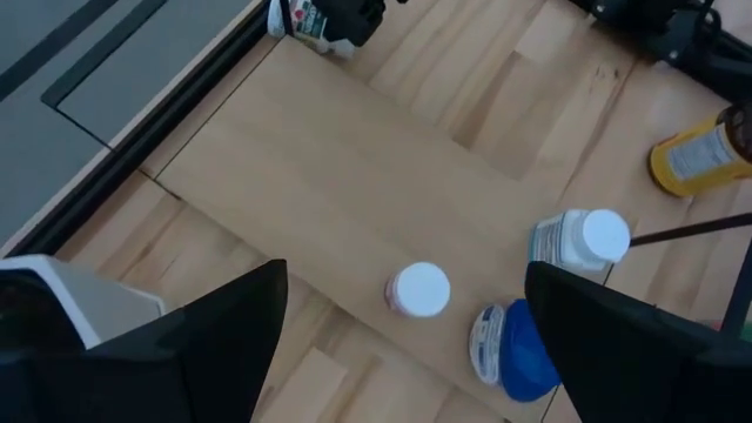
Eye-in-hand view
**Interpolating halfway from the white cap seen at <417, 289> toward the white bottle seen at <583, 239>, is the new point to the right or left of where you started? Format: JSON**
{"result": "right"}

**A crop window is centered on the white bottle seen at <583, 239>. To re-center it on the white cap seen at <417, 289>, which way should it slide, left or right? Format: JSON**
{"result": "left"}

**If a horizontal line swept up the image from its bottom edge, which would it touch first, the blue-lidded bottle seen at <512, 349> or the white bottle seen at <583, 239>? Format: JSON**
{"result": "the blue-lidded bottle"}

